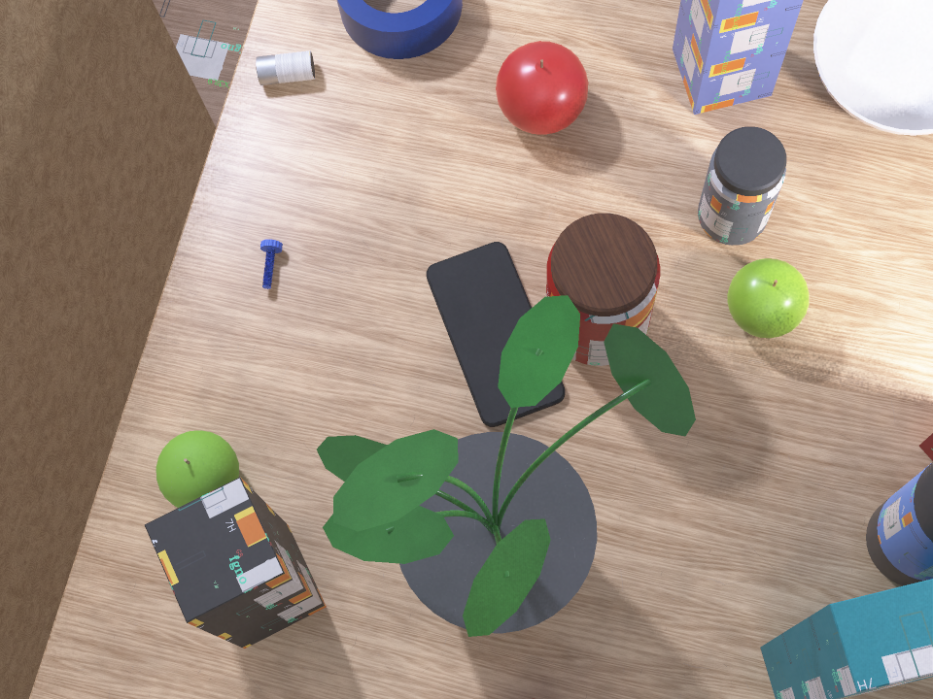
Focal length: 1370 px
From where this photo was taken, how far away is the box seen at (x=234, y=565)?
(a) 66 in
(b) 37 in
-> b
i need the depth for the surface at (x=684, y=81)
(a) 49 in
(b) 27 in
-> a
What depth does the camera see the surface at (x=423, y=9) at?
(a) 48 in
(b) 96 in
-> a
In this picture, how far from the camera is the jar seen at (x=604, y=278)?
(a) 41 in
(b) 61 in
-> a
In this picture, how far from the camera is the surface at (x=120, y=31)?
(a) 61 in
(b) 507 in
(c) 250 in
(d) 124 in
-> a
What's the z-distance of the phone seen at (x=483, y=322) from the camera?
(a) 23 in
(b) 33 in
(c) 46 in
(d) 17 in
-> c
